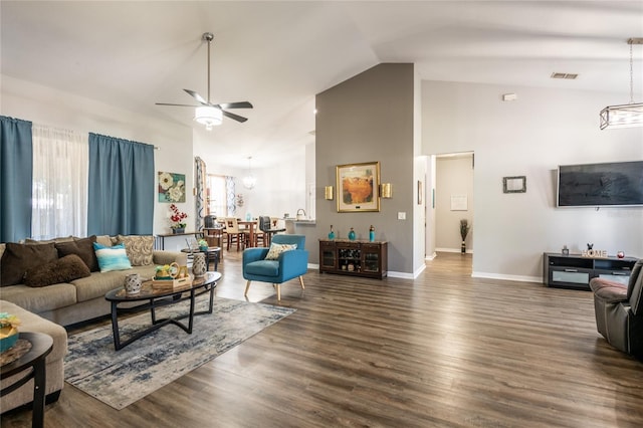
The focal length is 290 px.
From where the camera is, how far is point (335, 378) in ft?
7.50

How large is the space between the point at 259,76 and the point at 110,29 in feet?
7.37

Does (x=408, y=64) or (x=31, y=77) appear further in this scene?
(x=408, y=64)

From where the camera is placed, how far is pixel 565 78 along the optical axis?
4773 mm

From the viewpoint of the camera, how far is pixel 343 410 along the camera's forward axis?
1926mm

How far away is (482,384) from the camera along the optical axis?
86.8 inches

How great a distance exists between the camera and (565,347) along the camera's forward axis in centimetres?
280

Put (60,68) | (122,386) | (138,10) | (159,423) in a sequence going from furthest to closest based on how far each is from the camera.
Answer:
(60,68) > (138,10) > (122,386) > (159,423)

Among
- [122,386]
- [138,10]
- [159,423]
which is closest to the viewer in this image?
[159,423]

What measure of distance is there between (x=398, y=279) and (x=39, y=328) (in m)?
4.95

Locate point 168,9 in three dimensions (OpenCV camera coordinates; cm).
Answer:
(-176, -235, 336)

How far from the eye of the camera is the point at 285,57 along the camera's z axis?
4.82m

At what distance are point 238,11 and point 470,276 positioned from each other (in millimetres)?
5840

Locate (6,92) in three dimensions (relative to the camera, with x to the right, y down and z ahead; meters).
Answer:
(-4.29, -1.65, 3.97)

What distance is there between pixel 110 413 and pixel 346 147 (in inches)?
215

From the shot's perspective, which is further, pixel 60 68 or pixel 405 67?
pixel 405 67

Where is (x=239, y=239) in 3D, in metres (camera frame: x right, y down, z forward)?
(-2.82, 0.88, 10.06)

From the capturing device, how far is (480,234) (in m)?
5.70

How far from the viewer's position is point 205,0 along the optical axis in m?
3.36

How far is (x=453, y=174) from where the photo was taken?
8805mm

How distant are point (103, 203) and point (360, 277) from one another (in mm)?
4770

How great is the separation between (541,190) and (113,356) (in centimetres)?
665

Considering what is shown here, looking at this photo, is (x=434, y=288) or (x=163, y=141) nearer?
(x=434, y=288)
